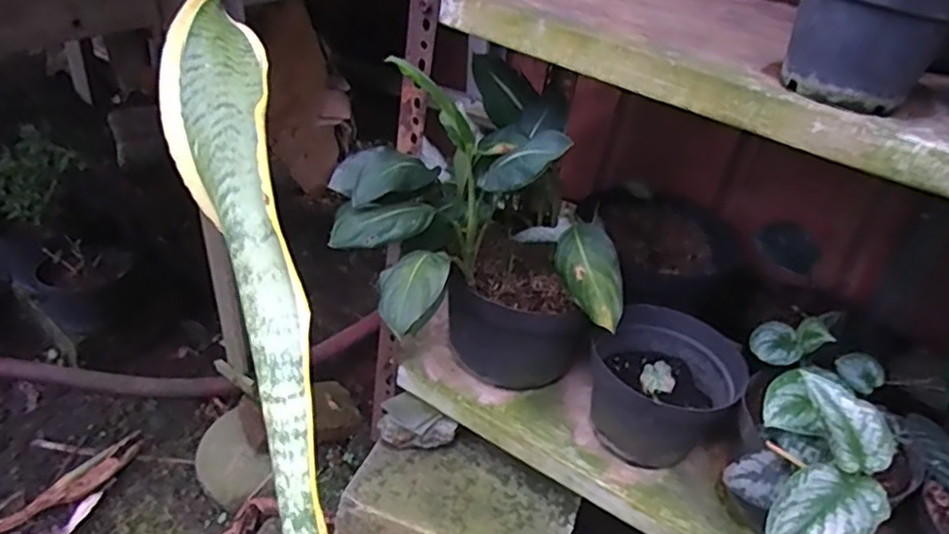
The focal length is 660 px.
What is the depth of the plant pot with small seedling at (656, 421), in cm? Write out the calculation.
Endpoints: (663, 307), (663, 468)
Actual span: about 18.6 cm
Span in the image = 468 - 307 = 161 px
Depth = focal length * actual span / span in the image = 660 * 18.6 / 161 = 76.2 cm
